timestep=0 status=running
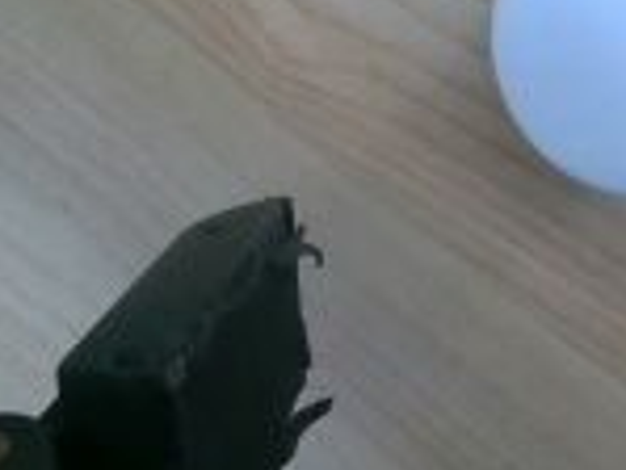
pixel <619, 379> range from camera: 16.4cm
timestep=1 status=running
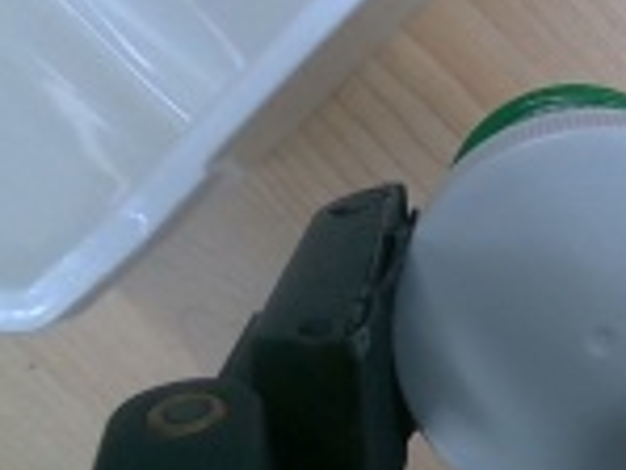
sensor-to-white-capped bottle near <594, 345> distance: 8.2cm
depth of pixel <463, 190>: 8.4cm
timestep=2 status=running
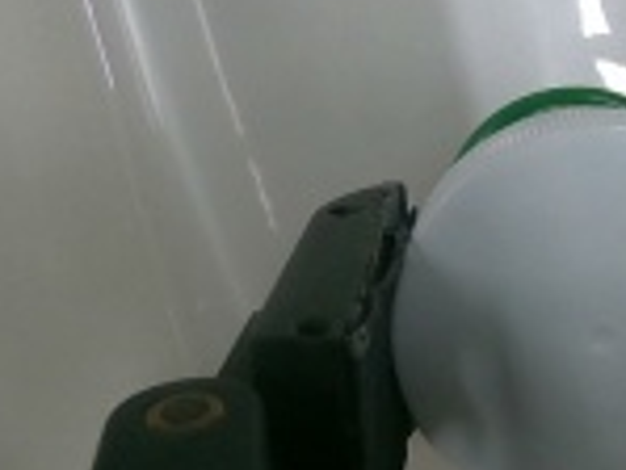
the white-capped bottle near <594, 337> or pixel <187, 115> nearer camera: The white-capped bottle near <594, 337>
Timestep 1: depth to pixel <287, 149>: 27.8cm
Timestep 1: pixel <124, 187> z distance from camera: 28.7cm
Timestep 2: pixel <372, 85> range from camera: 18.2cm
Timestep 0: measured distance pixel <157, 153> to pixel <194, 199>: 1.1cm
